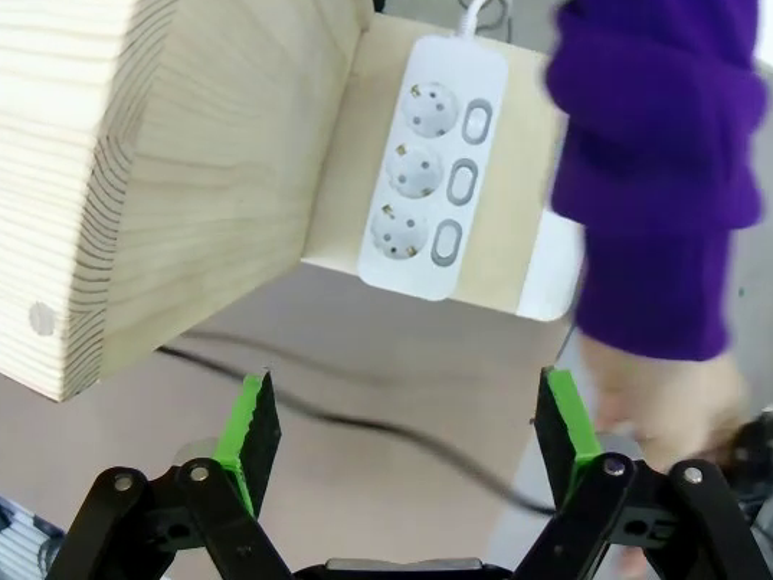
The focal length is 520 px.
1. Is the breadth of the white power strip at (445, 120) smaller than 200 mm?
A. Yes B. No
A
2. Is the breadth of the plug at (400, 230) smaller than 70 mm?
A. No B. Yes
B
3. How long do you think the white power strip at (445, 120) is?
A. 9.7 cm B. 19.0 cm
B
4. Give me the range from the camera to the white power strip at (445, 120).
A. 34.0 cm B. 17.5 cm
A
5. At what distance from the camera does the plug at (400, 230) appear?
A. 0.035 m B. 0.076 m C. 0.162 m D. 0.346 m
D
